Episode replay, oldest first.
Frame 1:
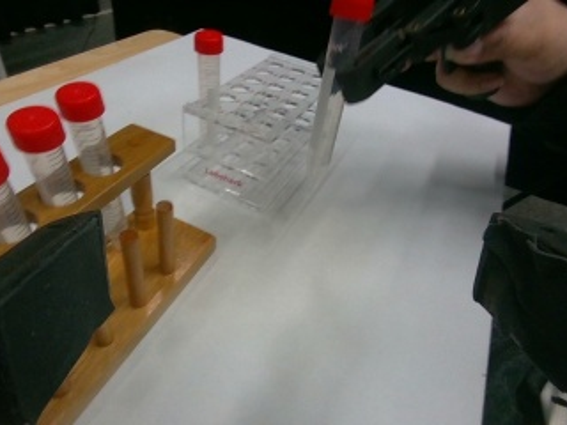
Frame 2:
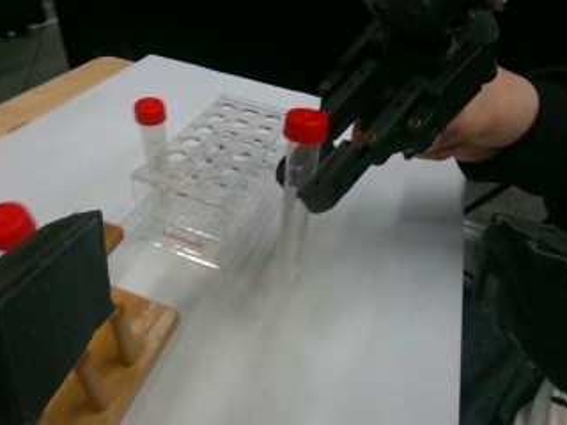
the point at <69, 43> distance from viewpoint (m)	1.358
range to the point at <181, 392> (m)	0.242
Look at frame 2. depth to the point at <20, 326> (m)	0.055
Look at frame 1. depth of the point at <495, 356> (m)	0.259
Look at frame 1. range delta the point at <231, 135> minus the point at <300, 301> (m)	0.047
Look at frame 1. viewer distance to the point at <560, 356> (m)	0.072
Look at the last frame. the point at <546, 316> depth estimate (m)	0.075
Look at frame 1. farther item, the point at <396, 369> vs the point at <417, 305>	point at <417, 305>
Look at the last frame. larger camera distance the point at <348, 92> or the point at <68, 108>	point at <68, 108>
